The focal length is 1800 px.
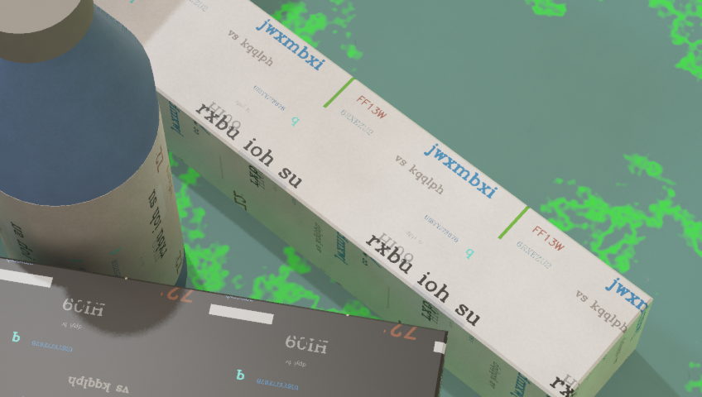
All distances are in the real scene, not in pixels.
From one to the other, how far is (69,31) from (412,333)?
122 mm

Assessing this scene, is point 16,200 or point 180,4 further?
point 180,4

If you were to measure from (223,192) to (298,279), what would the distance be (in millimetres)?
39

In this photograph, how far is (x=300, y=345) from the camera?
47.4 cm

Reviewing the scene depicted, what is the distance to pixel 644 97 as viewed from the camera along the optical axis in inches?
23.71

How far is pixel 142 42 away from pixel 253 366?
0.139 meters

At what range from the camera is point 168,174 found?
0.510 m

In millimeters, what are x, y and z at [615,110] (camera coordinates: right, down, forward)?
(88, -29, 600)

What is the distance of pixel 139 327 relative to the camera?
1.563ft

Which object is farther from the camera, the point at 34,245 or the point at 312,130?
the point at 312,130

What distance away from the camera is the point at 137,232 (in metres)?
0.503

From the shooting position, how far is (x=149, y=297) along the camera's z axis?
48.1 centimetres

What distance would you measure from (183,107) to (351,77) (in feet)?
0.174

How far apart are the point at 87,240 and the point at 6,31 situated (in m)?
0.088

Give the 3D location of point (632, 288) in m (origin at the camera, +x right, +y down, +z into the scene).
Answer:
(0.083, 0.026, 0.527)

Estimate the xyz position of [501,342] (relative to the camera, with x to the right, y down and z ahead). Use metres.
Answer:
(0.043, 0.042, 0.519)

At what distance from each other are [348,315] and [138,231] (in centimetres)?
6.8

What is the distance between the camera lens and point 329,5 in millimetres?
619

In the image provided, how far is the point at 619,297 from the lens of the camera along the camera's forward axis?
52.6cm

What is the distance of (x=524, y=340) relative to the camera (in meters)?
0.519
